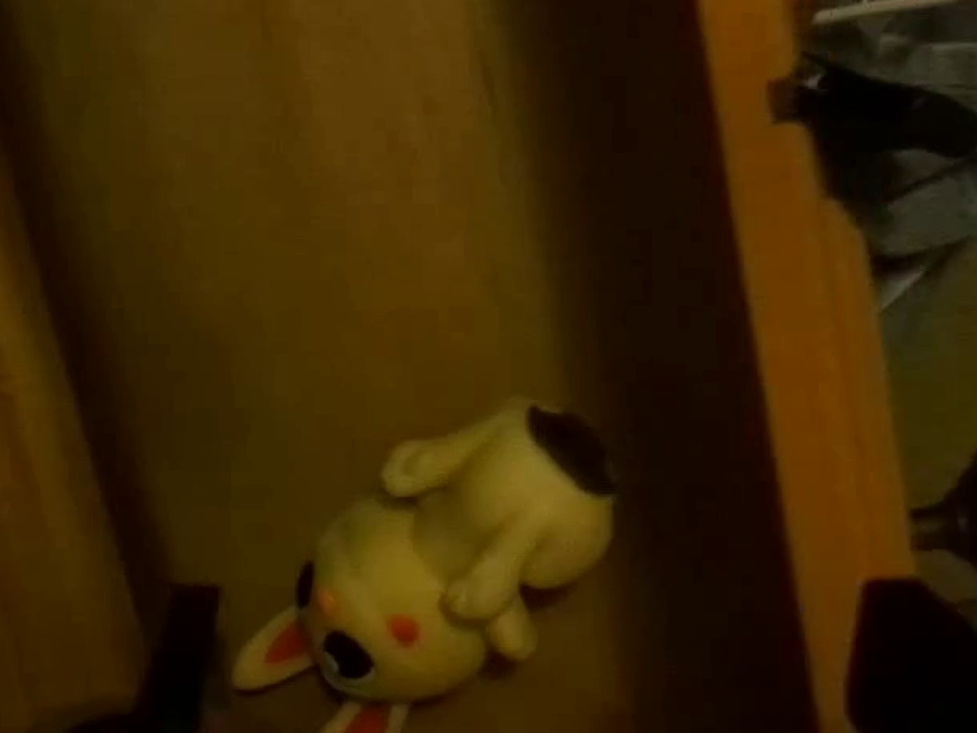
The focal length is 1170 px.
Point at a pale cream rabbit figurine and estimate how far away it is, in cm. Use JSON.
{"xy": [416, 584], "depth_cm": 30.7}
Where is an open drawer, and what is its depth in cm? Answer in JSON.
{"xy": [775, 297], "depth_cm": 19.0}
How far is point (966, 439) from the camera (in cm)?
82.8
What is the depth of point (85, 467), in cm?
22.1
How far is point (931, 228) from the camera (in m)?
0.722
